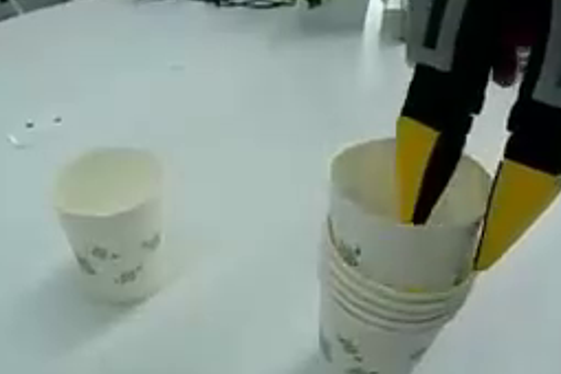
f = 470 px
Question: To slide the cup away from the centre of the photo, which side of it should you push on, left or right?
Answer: right

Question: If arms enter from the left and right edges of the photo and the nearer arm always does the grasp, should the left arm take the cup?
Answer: yes

